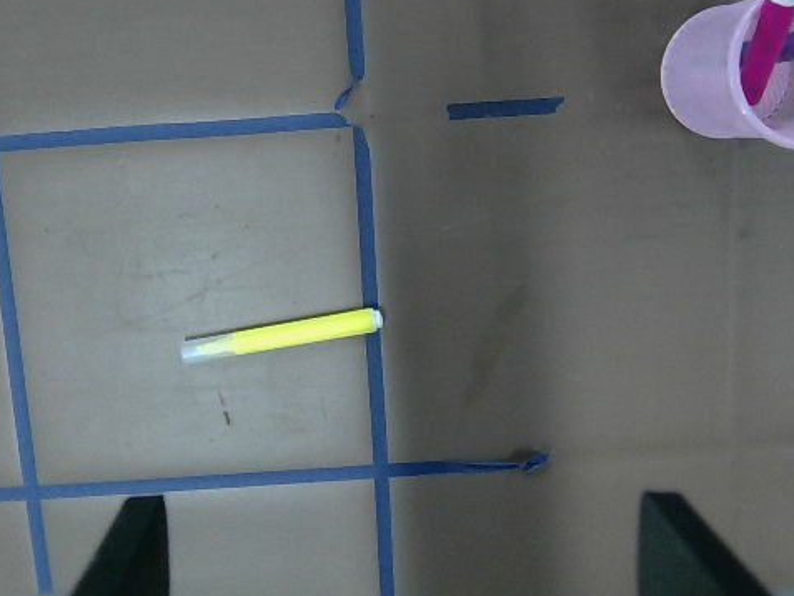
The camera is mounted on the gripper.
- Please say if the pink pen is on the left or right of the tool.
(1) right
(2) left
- (1)
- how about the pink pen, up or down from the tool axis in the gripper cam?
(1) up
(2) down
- (1)
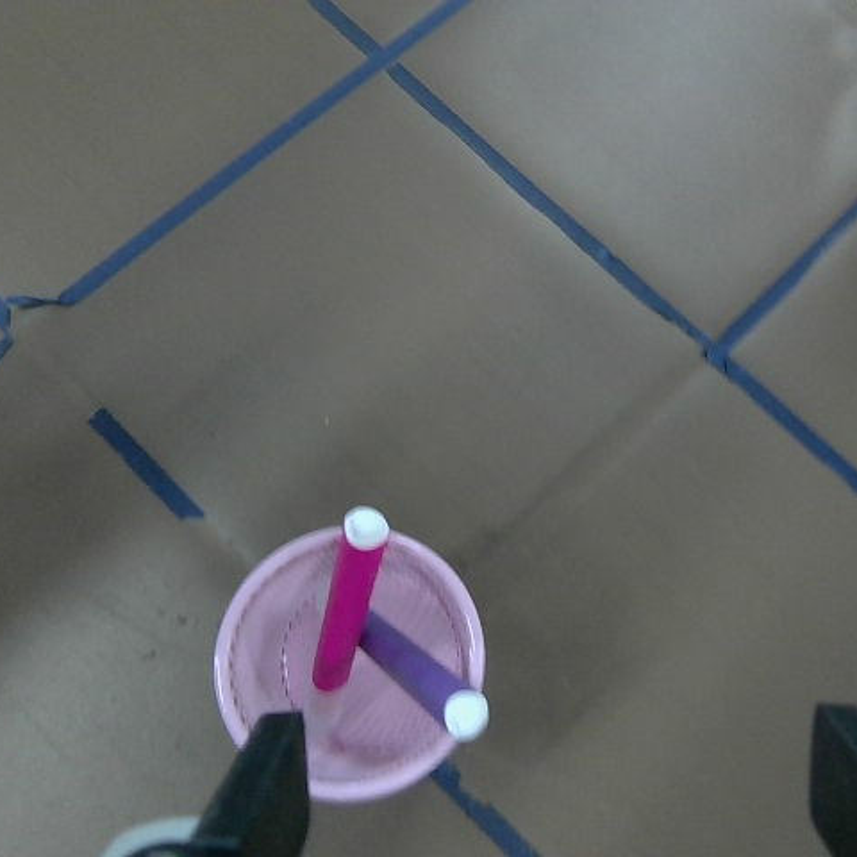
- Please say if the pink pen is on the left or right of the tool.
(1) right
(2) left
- (2)
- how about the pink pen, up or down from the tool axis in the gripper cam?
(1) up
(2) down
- (1)
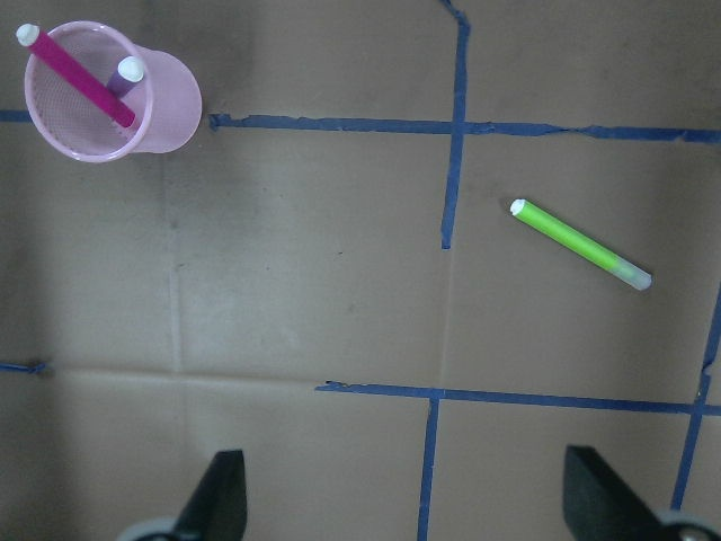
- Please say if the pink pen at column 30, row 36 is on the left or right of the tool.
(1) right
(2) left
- (2)
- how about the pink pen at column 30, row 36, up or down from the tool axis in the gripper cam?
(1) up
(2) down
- (1)
